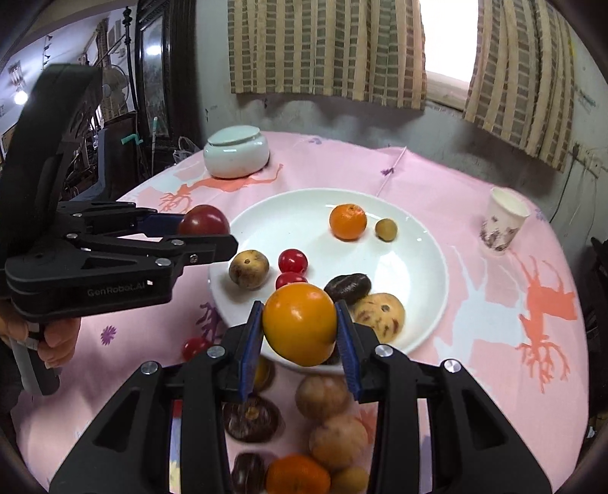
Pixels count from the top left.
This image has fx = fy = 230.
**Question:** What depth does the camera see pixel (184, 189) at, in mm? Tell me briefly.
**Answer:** Pixel (184, 189) appears at a camera distance of 413 millimetres.

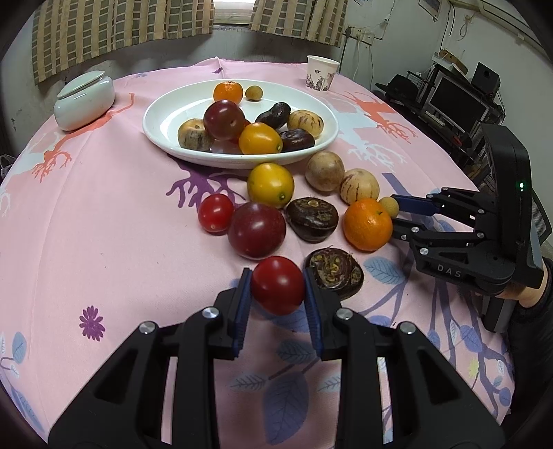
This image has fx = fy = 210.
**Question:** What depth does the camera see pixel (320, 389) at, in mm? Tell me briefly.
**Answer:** Pixel (320, 389) appears at a camera distance of 102 millimetres.

